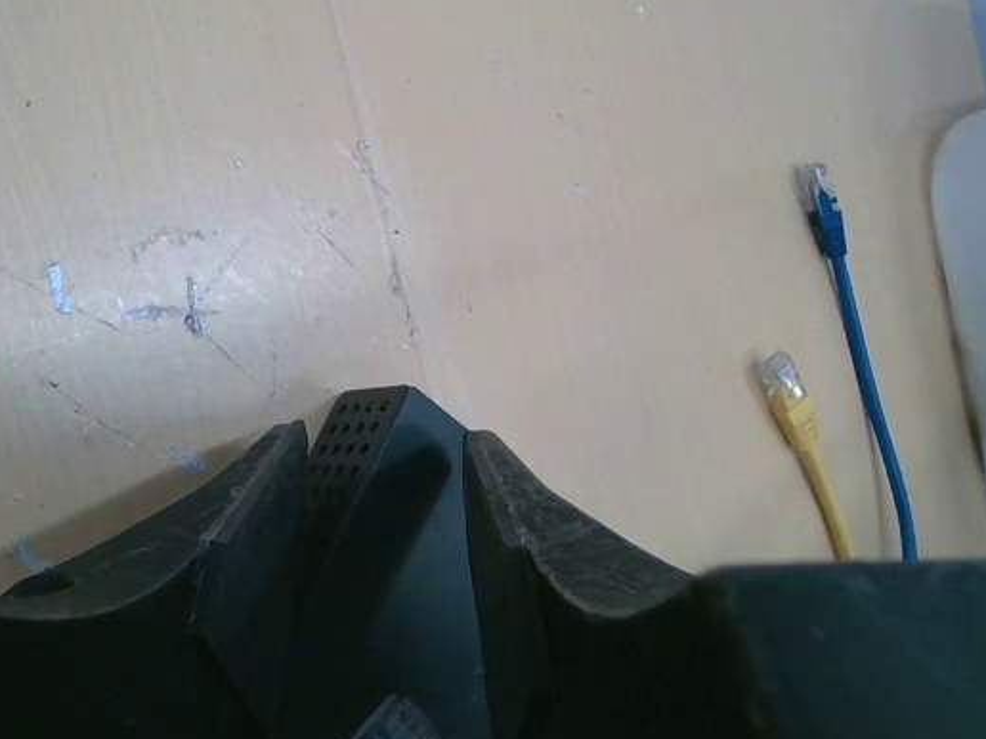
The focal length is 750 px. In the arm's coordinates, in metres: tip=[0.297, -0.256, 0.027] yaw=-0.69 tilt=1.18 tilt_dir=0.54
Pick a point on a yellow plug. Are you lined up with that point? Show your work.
Yellow plug: pixel (790, 403)
Where the gripper would land if it went straight down: (386, 443)
Offset right in the image ≈ 0.215 m
Offset up in the image ≈ 0.024 m
Image right, in the arm's axes = (cos(yaw), sin(yaw)) = (cos(-0.69), sin(-0.69)) = (0.771, -0.637)
Image up, in the arm's axes = (-sin(yaw), cos(yaw)) = (0.637, 0.771)
Move = offset right × image right + offset up × image up = 0.215 × (0.771, -0.637) + 0.024 × (0.637, 0.771) = (0.181, -0.118) m
New position = tip + move = (0.297, -0.256) + (0.181, -0.118) = (0.478, -0.374) m
Distance to move = √(0.181² + (-0.118)²) = 0.216 m
Lined up (within 0.02 m)? 0.216 ≥ 0.02, so no
